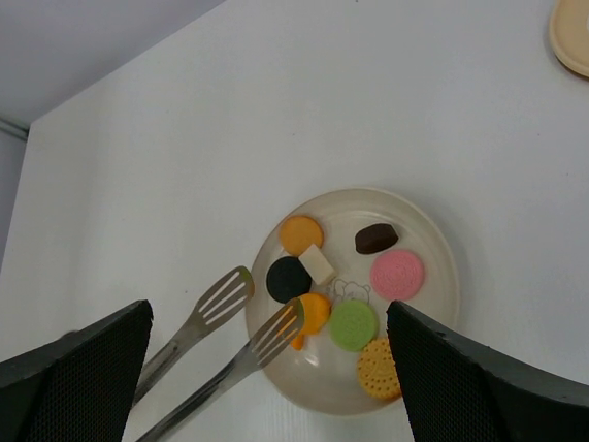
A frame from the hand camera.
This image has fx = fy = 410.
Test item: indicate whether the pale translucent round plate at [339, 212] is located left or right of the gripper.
Right
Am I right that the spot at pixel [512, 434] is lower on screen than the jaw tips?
Yes
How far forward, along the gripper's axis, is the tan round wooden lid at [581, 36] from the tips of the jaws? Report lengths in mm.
Around 243 mm
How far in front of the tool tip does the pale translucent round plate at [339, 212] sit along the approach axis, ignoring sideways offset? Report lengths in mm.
Around 197 mm
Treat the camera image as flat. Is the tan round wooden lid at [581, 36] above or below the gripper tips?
Above
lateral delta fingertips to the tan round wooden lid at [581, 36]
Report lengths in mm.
Right: 239 mm
